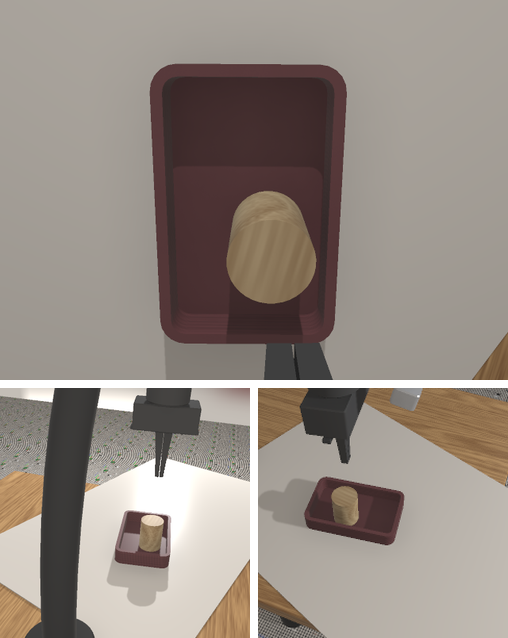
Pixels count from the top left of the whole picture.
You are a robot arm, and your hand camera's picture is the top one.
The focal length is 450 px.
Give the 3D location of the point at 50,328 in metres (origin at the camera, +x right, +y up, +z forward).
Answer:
(-0.127, -0.086, 0.281)

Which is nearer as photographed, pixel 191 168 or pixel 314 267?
pixel 314 267

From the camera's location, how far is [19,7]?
9.34 inches

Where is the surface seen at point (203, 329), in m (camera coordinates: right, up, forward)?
(-0.029, -0.080, 0.258)

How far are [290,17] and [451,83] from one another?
0.095 meters

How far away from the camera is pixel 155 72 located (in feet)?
0.804

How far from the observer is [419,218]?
10.40 inches

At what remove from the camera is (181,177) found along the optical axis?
255 millimetres

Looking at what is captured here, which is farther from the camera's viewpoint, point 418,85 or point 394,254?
point 394,254

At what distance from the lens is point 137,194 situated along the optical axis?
26.1 cm

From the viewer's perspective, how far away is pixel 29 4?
237 millimetres

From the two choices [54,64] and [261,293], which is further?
[54,64]

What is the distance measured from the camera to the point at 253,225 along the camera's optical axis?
0.204 metres

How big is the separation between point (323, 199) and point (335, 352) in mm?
102

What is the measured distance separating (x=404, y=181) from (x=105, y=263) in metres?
0.182

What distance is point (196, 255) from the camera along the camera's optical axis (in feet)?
0.874

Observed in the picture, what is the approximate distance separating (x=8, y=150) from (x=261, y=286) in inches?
6.43
